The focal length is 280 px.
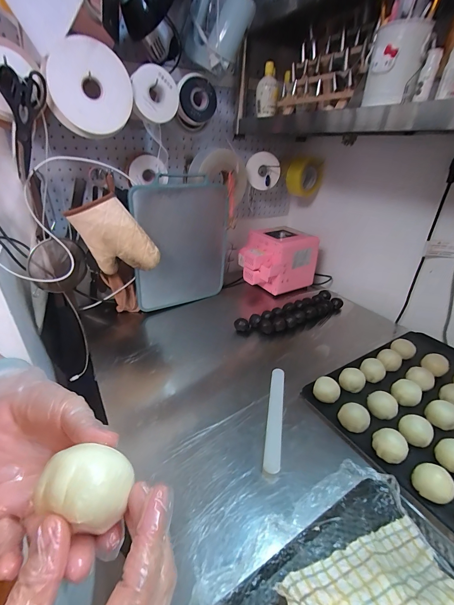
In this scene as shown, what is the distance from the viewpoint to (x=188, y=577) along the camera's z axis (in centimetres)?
34.3

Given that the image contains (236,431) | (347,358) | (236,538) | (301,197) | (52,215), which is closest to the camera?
(236,538)

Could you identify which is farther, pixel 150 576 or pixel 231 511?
pixel 231 511

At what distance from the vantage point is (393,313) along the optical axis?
1038mm

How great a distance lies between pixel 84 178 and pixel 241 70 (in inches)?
21.08

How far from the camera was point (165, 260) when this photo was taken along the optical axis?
0.838 m

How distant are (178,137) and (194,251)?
34.0 cm

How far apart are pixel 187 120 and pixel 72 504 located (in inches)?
32.13

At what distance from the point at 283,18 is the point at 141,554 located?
37.24 inches

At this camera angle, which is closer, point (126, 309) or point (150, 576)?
point (150, 576)

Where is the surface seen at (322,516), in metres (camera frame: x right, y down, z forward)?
(0.127, 0.284, 0.378)

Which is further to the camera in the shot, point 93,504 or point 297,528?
point 297,528

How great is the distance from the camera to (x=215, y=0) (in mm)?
730

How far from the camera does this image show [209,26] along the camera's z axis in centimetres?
74.7

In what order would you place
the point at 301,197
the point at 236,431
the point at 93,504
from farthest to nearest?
the point at 301,197 > the point at 236,431 > the point at 93,504

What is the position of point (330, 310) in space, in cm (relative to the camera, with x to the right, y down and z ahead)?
(31.7, 2.6, 87.1)

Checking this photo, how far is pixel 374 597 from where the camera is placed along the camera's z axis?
0.300 metres

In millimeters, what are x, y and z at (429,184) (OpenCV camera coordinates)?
(558, -324, 782)

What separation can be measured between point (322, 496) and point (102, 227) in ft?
2.219

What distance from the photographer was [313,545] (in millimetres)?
352

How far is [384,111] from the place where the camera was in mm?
490

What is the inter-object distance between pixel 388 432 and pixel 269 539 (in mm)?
250

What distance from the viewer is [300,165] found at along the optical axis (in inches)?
36.52
